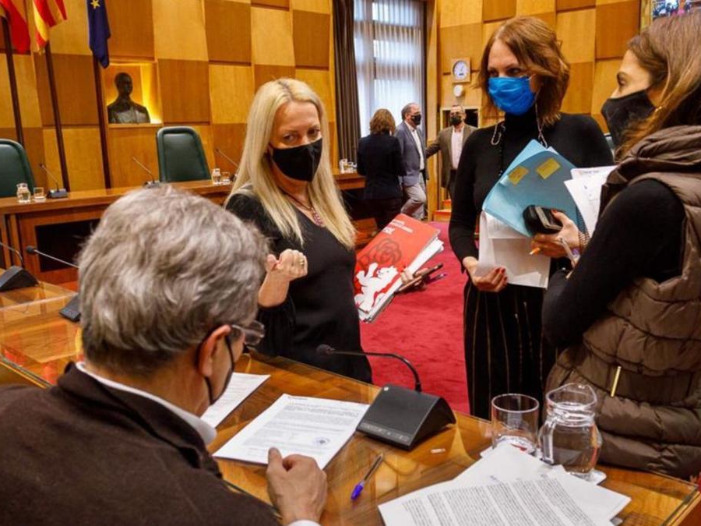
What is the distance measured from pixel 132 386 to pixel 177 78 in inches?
253

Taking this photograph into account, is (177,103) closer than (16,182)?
No

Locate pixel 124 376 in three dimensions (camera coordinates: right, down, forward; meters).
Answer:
(-0.27, 0.14, 0.77)

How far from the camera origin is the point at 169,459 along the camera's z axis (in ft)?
2.31

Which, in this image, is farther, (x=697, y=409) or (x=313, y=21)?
(x=313, y=21)

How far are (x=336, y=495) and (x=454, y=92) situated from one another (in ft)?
28.4

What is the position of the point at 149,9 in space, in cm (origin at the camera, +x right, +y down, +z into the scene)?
(-198, -249, 638)

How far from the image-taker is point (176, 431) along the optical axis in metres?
0.77

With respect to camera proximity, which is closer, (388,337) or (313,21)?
(388,337)

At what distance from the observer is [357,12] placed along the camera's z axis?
8.48m

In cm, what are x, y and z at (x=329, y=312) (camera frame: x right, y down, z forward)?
(-6, 13, 167)

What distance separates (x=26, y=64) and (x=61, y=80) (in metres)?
0.31

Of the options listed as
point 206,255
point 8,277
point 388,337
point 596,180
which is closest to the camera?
point 206,255

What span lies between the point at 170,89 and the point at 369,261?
5472mm

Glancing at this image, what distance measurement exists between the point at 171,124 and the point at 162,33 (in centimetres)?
90

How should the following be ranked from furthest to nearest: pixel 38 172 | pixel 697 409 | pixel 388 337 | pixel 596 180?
pixel 38 172, pixel 388 337, pixel 596 180, pixel 697 409

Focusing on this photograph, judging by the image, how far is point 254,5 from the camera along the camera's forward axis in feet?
23.6

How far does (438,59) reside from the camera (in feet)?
30.3

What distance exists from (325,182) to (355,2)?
288 inches

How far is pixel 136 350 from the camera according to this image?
76 cm

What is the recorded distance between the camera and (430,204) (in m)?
9.51

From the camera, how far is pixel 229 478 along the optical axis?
108 centimetres

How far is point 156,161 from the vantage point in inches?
263
